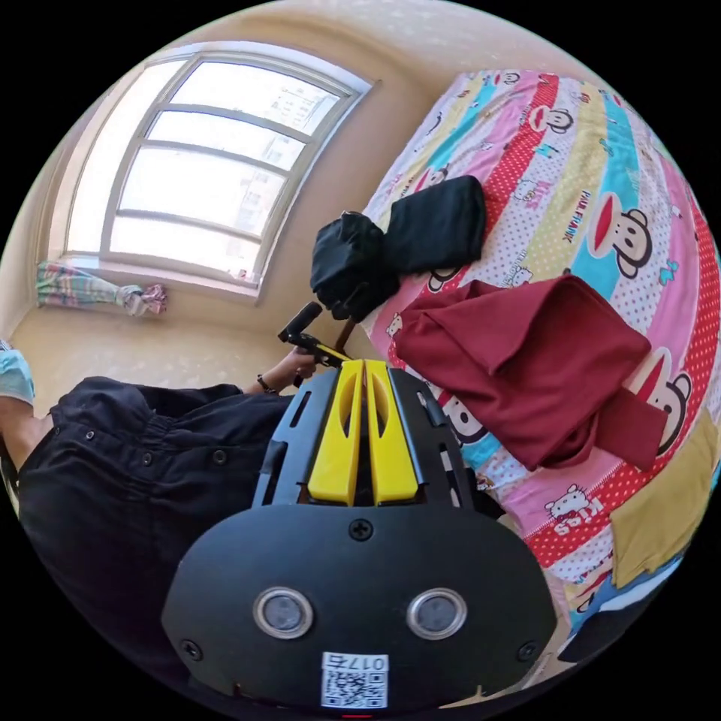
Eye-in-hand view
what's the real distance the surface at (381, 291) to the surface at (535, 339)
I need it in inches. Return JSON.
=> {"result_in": 18}
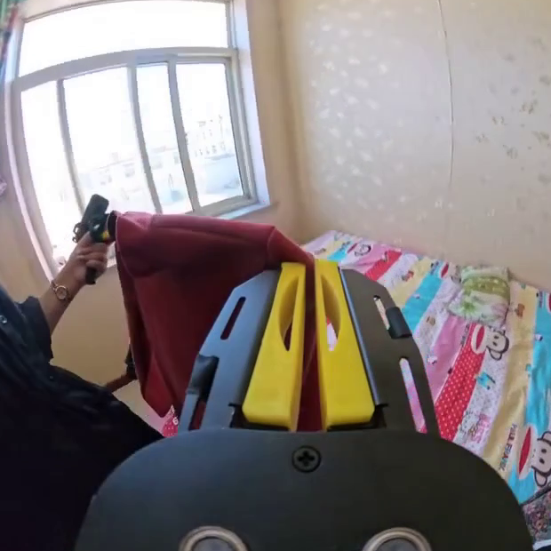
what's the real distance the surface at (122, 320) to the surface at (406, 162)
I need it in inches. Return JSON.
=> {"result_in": 80}
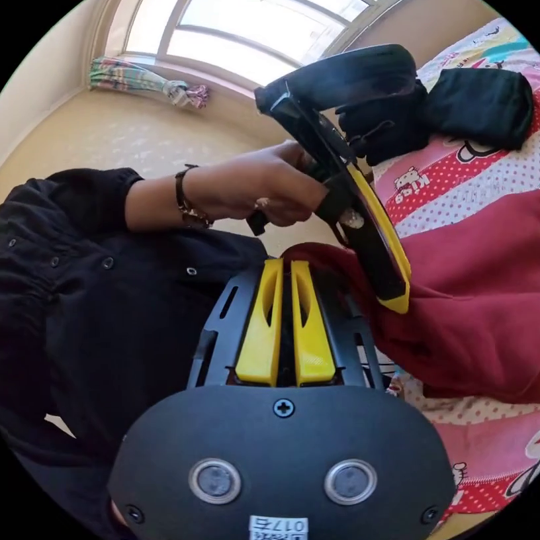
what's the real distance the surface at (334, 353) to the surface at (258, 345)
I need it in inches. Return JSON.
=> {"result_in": 1}
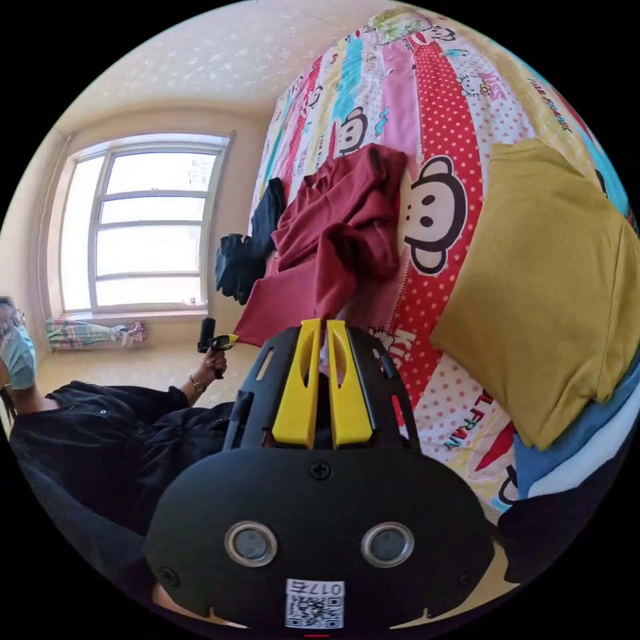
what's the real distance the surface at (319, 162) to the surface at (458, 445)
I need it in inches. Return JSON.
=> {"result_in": 28}
